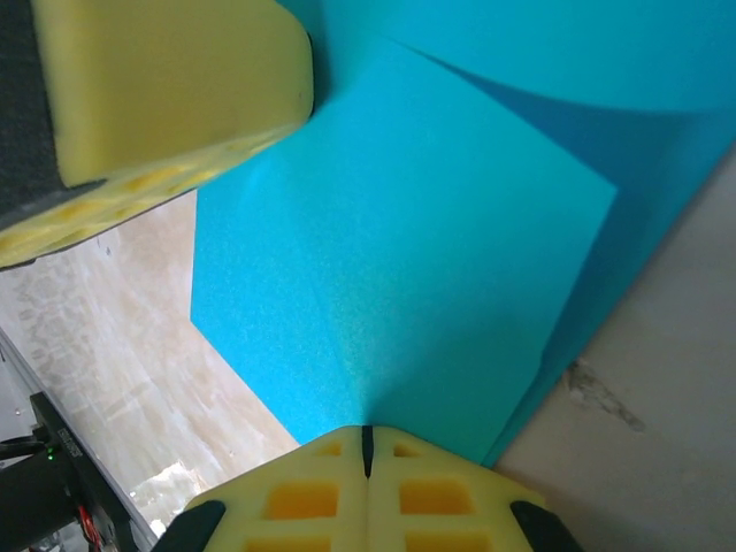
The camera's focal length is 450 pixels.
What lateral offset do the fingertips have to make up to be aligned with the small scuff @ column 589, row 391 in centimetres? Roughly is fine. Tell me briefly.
3 centimeters right or so.

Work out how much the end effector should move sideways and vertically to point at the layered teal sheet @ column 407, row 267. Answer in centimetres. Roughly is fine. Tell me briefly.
Just 1 centimeter right and 4 centimeters up.

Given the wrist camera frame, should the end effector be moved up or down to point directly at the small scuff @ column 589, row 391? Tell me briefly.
Looks like up.

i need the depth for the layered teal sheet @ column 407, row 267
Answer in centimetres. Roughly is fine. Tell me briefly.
Roughly 8 centimeters from the viewpoint.

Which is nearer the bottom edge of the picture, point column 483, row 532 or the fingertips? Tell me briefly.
Point column 483, row 532 is closer to the bottom edge than the fingertips.

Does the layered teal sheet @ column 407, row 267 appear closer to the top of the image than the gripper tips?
Yes.

